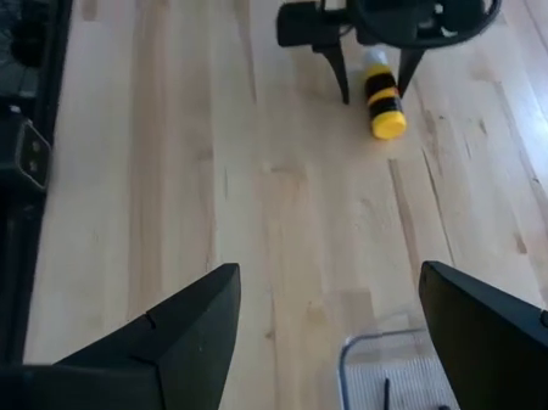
Prompt: Quick one: is the yellow paint bottle at pixel column 384, row 101 leftward of the tool tip?
[A] No
[B] Yes
Response: A

Prompt: How far up or down in the gripper frame must the TCP shift to be aligned with the yellow paint bottle at pixel column 384, row 101?
[A] 2 centimetres down
[B] 2 centimetres up
Response: B

Prompt: How far does the arm still need to advance before the fingertips are even with the yellow paint bottle at pixel column 384, row 101?
[A] 17 centimetres
[B] 32 centimetres
Response: B

